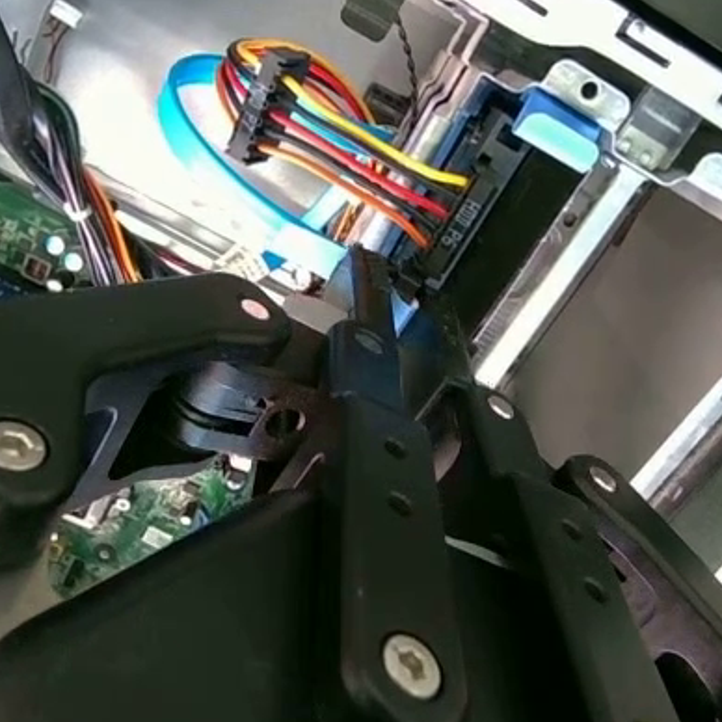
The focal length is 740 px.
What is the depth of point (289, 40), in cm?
28.5
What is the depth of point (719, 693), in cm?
9.0
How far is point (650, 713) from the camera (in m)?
0.070
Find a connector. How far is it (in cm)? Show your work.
Pixel: (268, 95)
Edges: (239, 159), (292, 50)
Size in pixels = √((292 - 239)² + (159 - 50)²) = 121 px
Physical size ≈ 2.5 cm
Depth = focal length × physical size / size in pixels = 740 × 2.5 / 121 = 15.3 cm
